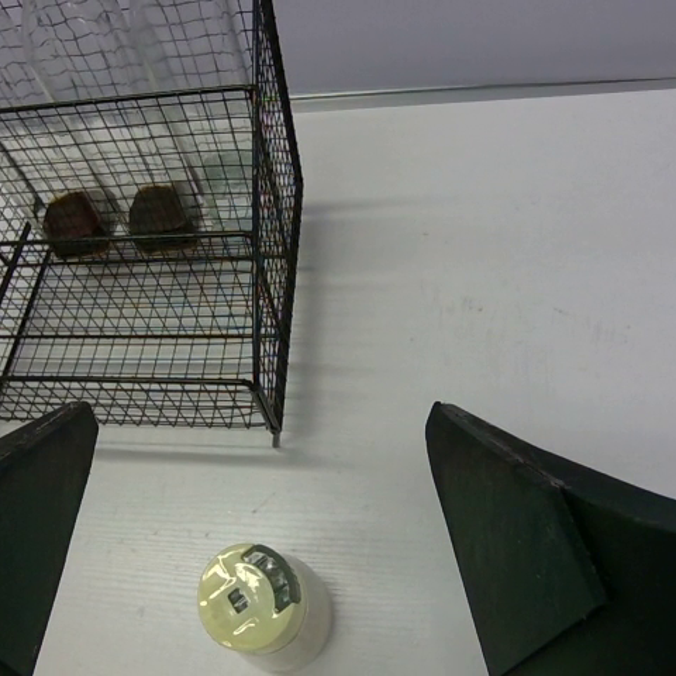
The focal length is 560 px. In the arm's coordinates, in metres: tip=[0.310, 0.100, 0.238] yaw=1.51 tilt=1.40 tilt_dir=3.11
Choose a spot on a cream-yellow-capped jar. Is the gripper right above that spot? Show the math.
Cream-yellow-capped jar: at (259, 604)
Going straight down, the gripper lands at: (334, 562)
Error right in the picture ≈ -0.027 m
Error up in the picture ≈ -0.034 m
Picture right, in the arm's axes = (cos(yaw), sin(yaw)) = (cos(1.51), sin(1.51)) = (0.061, 0.998)
Picture up, in the arm's axes = (-sin(yaw), cos(yaw)) = (-0.998, 0.061)
Move = error right × picture right + error up × picture up = -0.027 × (0.061, 0.998) + (-0.034) × (-0.998, 0.061) = (0.032, -0.029) m
Target = tip + move = (0.310, 0.100) + (0.032, -0.029) = (0.342, 0.071) m
Length of the move = √(0.032² + (-0.029)²) = 0.043 m
Lined up (within 0.02 m)? 0.043 ≥ 0.02, so no
